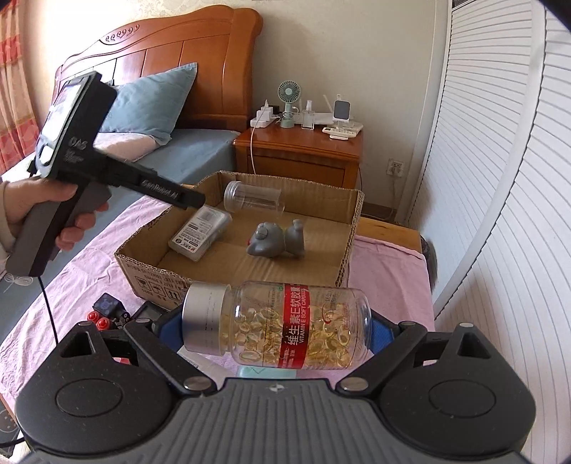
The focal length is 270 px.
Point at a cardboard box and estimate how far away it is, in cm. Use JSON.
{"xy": [159, 274], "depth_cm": 25.3}
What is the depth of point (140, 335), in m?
0.077
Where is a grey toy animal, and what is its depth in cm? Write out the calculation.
Location: (270, 240)
Opposite edges: (250, 238), (303, 238)
Apparent size = 303 - 250 = 53 px
Actual size ≈ 6.7 cm
Distance from the camera = focal length · actual size / apparent size = 270 · 6.7 / 53 = 34.1 cm
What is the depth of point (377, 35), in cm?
83.4
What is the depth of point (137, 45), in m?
1.004
